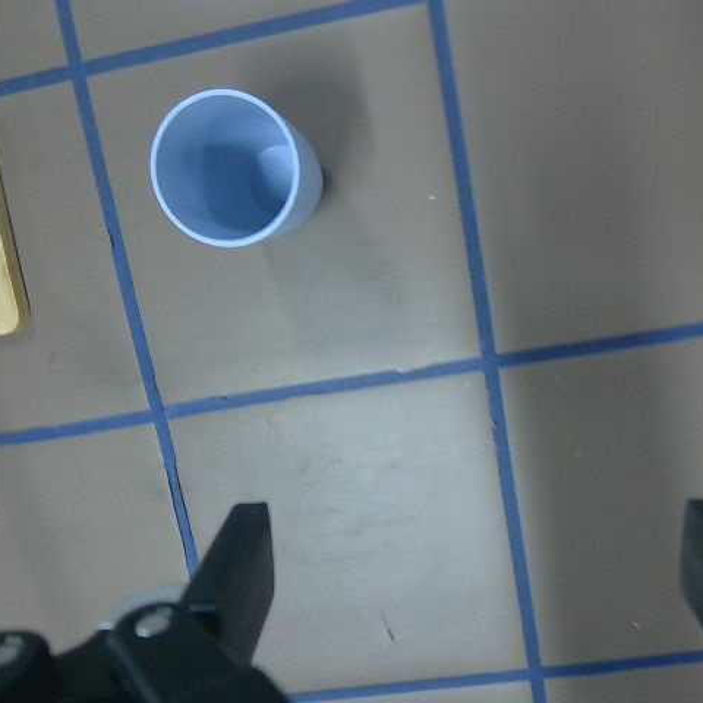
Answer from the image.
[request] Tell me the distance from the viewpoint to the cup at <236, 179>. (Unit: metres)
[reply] 0.440 m.
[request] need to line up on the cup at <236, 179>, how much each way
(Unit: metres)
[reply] 0.140 m left and 0.087 m up.
